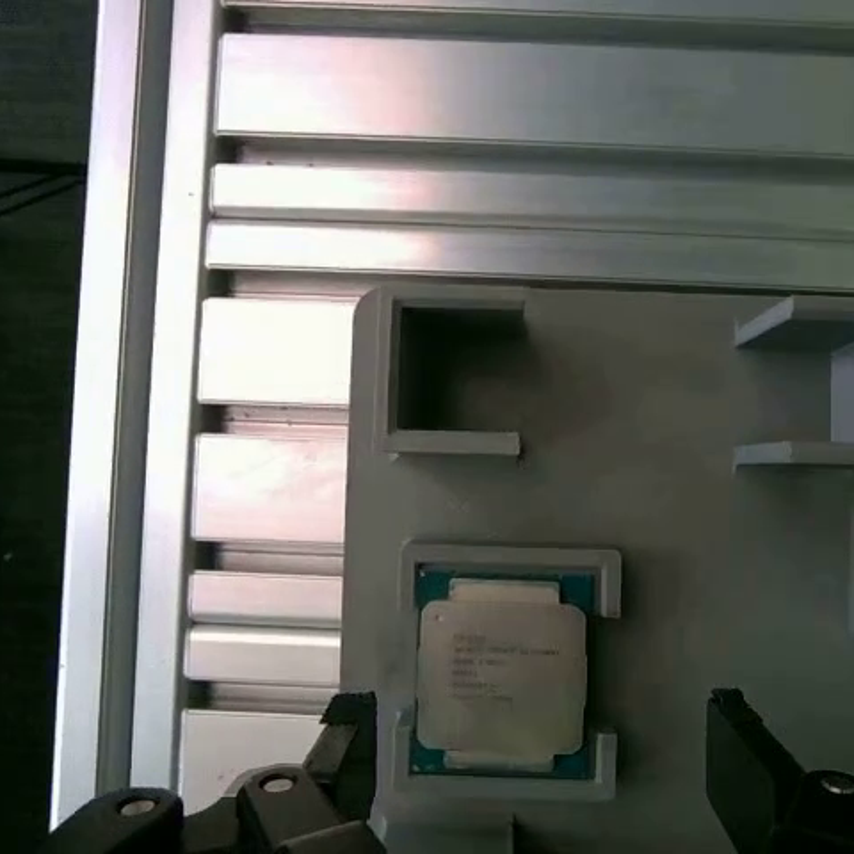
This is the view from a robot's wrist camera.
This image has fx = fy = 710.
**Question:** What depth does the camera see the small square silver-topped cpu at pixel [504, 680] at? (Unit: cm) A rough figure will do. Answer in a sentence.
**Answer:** From where the picture was taken, the small square silver-topped cpu at pixel [504, 680] is about 18 cm away.

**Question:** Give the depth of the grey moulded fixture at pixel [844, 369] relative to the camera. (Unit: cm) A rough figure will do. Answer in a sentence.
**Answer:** The picture puts the grey moulded fixture at pixel [844, 369] at a depth of 19 cm.

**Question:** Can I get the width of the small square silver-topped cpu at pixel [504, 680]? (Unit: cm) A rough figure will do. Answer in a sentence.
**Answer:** A grasp on the small square silver-topped cpu at pixel [504, 680] requires a jaw opening of about 4 cm.

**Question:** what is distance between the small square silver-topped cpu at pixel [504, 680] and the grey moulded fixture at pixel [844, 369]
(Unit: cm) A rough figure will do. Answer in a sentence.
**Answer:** From the small square silver-topped cpu at pixel [504, 680] to the grey moulded fixture at pixel [844, 369] it is 12 cm.

